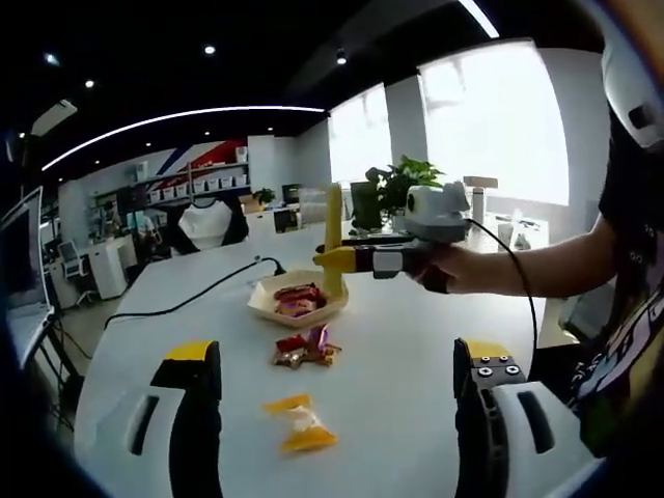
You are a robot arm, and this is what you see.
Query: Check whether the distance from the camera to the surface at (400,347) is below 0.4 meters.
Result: Yes
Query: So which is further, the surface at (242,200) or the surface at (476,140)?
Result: surface at (242,200)
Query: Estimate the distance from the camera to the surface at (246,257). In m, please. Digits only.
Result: 0.77
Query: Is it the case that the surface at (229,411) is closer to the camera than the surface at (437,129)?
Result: Yes
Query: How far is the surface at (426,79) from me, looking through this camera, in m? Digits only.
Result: 2.02
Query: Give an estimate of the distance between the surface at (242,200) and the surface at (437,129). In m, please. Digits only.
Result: 2.73
